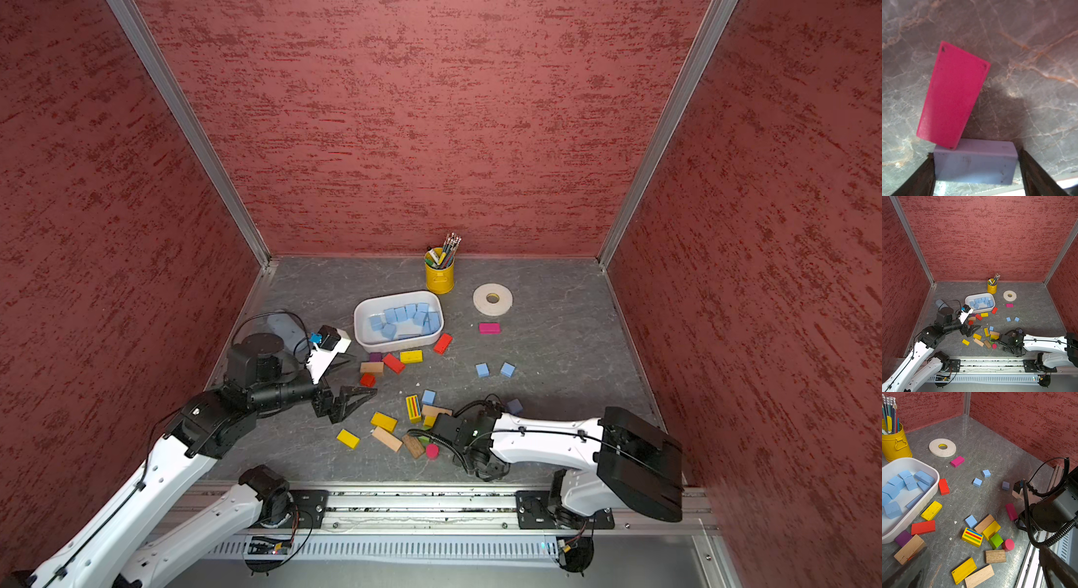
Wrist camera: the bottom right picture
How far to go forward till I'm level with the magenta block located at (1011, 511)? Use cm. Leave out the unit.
26.8
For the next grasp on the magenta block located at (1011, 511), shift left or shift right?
right
